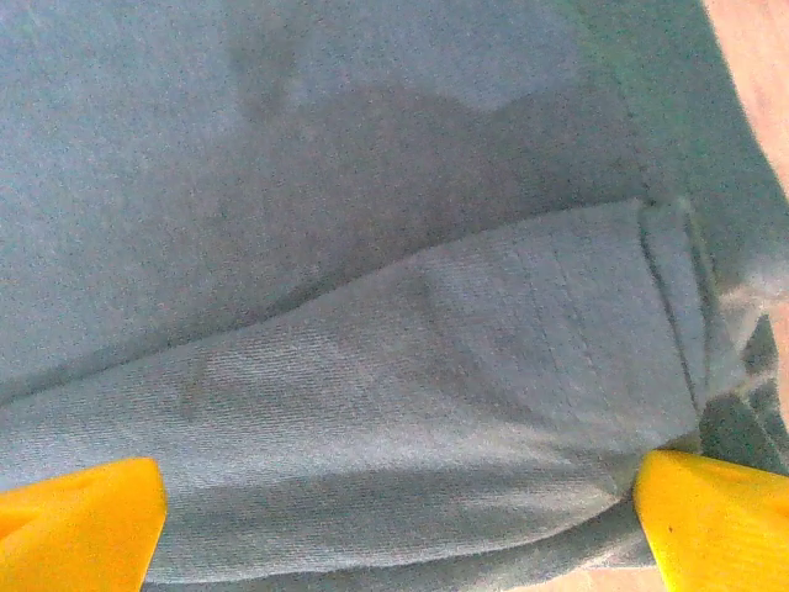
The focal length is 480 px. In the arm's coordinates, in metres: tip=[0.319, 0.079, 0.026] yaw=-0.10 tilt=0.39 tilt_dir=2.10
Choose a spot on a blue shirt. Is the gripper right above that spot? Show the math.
Blue shirt: pixel (370, 185)
Where the gripper would land: (406, 469)
Offset right in the image ≈ -0.009 m
Offset up in the image ≈ 0.057 m
Image right, in the arm's axes = (cos(yaw), sin(yaw)) = (cos(-0.10), sin(-0.10)) = (0.995, -0.100)
Image up, in the arm's axes = (-sin(yaw), cos(yaw)) = (0.100, 0.995)
Move = offset right · image right + offset up · image up = -0.009 · (0.995, -0.100) + 0.057 · (0.100, 0.995) = (-0.003, 0.058) m
Goal = tip + move = (0.319, 0.079) + (-0.003, 0.058) = (0.316, 0.137) m
Distance to move = √((-0.003)² + 0.058²) = 0.058 m
Lined up (within 0.02 m)? 0.058 ≥ 0.02, so no
